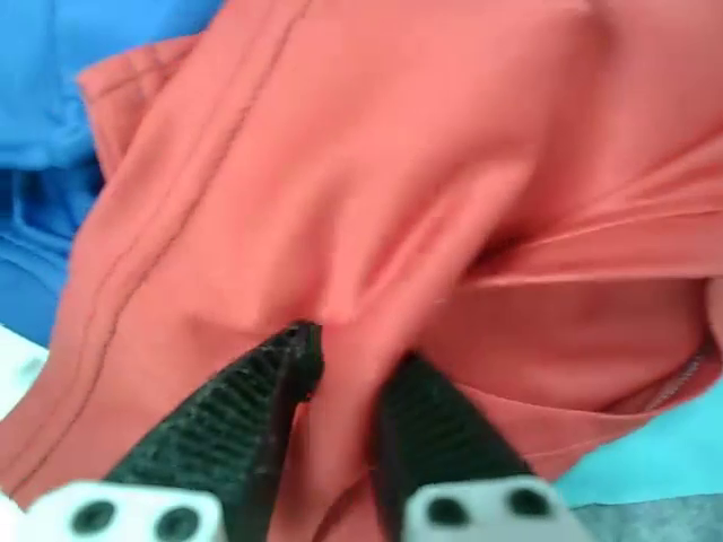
what depth is the teal shirt at (655, 463) at
Answer:
18.0 centimeters.
Looking at this photo, what's the depth of point (119, 495)?
Answer:
7.3 centimeters.
closer to camera: point (565, 373) or point (470, 491)?
Answer:
Point (470, 491).
Depth to point (193, 521), please.
Answer:
7.2 centimeters.
In the actual world, the teal shirt at (655, 463) is how far from point (565, 373)?
Answer:
6.5 centimeters.
Point (451, 484) is how far from the camera?
Answer:
8.0 centimeters.
Give the depth of point (221, 452) relative to the camera.
Answer:
8.7 centimeters.
